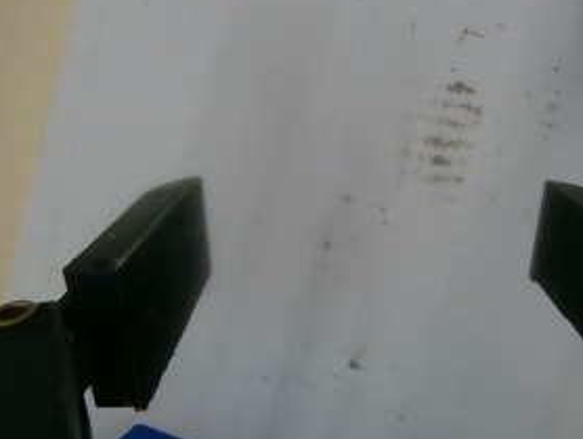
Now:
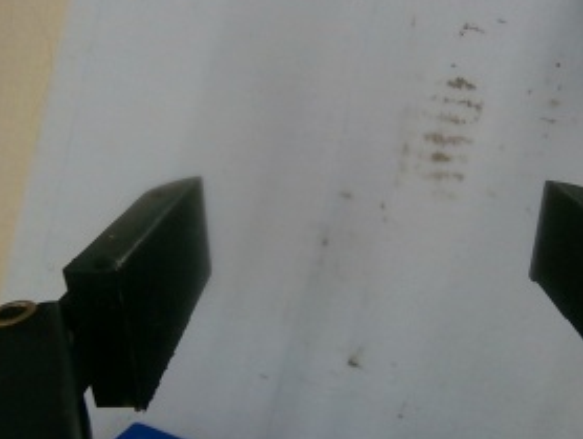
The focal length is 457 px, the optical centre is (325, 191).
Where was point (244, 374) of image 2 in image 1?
[245, 376]
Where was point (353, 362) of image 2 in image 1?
[354, 363]
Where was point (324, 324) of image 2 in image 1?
[325, 326]
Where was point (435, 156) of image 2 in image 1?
[435, 160]
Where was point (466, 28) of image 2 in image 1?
[465, 33]
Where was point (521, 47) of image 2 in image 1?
[519, 51]
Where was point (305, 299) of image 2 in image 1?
[306, 301]
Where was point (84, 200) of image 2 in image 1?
[87, 203]
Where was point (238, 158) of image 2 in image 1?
[239, 161]
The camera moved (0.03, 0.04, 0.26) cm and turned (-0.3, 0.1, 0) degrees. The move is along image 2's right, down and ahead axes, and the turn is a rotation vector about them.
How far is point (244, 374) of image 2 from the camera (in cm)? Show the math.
Same point in image 1: (245, 376)
Lens distortion: small
With the camera's turn undone = (245, 376) rotated by (0.3, -0.1, 0) degrees = (244, 373)
Disparity in y = 373 − 374 = -1 px, too small to triangulate
Estimated depth ≈ 28.7 cm
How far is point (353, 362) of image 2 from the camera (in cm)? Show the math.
Same point in image 1: (354, 363)
Lens distortion: small
With the camera's turn undone = (354, 363) rotated by (0.3, -0.1, 0) degrees = (353, 360)
Disparity in y = 360 − 362 = -2 px, too small to triangulate
Estimated depth ≈ 27.8 cm
